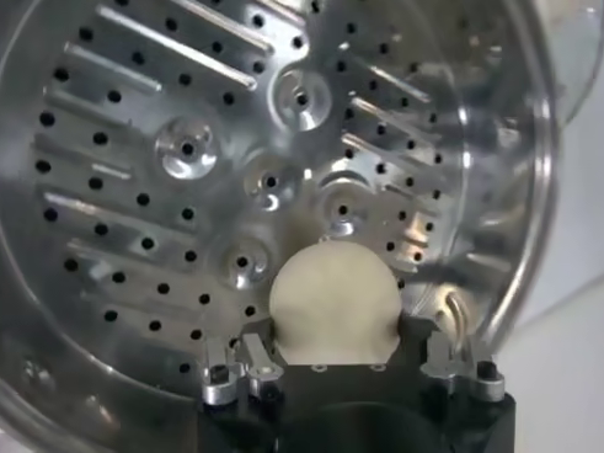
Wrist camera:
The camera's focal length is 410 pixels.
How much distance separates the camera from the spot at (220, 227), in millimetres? 243 millimetres
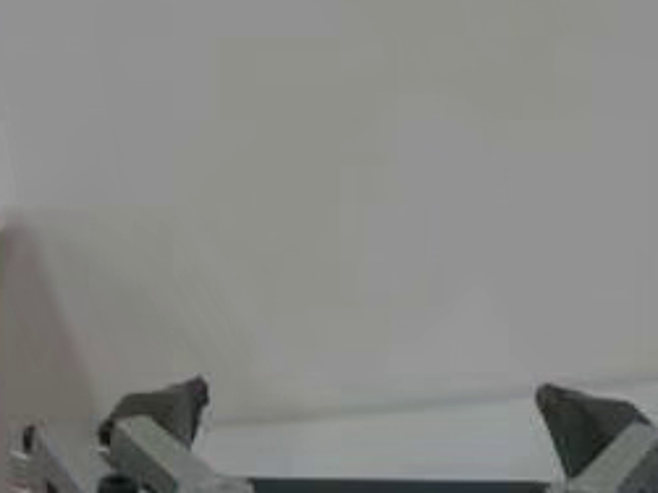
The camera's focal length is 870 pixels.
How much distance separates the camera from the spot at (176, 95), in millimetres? 677 millimetres
